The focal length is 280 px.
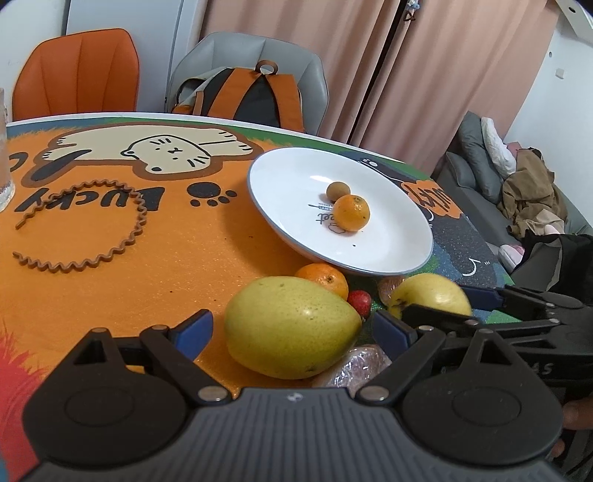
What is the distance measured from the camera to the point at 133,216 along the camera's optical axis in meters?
0.23

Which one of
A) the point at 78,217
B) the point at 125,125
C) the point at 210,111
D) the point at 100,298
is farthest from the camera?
the point at 210,111

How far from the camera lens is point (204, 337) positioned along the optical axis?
123 mm

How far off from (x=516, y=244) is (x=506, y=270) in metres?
0.62

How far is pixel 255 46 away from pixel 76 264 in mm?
841

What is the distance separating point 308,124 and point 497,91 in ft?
6.39

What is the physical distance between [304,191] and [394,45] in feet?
4.97

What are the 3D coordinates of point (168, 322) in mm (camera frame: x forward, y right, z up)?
(170, -85, -52)

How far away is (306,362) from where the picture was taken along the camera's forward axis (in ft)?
0.45

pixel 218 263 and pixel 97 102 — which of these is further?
pixel 97 102

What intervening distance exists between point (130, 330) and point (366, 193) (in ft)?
1.00

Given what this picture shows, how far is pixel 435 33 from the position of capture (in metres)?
1.12

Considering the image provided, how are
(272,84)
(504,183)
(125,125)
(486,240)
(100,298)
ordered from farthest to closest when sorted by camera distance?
(504,183) → (486,240) → (272,84) → (125,125) → (100,298)

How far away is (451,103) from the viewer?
1.52 meters

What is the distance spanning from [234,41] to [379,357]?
0.91m

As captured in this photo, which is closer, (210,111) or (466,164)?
(210,111)

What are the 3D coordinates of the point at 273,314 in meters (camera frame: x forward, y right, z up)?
(0.137, -0.010, -0.034)

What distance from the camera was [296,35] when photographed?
44.50 inches

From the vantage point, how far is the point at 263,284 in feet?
0.48

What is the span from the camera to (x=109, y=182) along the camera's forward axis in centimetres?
24.4

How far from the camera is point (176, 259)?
210 millimetres

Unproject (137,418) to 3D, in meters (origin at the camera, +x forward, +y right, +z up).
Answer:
(0.045, -0.035, -0.038)

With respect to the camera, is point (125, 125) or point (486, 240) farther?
point (486, 240)
